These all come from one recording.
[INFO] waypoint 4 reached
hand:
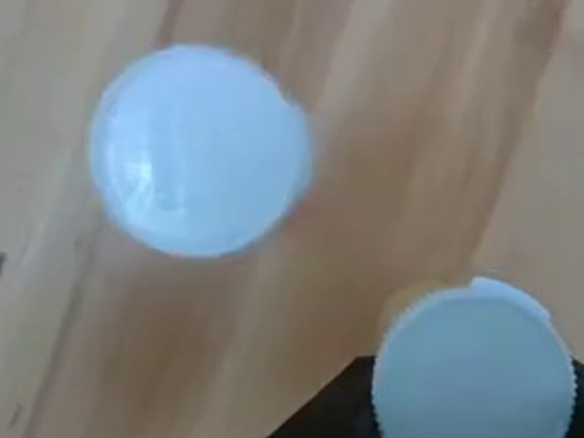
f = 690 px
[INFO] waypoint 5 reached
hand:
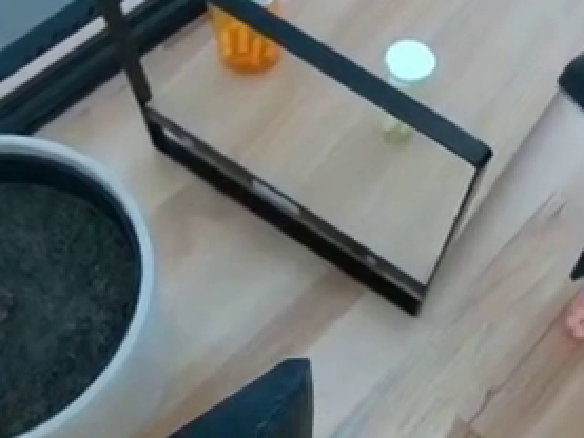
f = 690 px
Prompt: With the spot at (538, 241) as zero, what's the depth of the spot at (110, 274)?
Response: -0.129 m

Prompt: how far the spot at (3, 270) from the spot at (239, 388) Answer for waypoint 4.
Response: 0.055 m

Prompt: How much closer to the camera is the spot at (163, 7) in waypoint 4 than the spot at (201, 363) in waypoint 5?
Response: 0.248 m

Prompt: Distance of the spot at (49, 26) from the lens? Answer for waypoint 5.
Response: 0.848 m

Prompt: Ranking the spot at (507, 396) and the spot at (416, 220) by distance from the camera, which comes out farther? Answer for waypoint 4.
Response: the spot at (416, 220)

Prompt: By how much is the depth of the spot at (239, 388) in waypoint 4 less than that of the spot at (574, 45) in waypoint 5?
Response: 0.295 m

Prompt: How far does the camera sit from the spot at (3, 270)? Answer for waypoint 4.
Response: 0.152 m

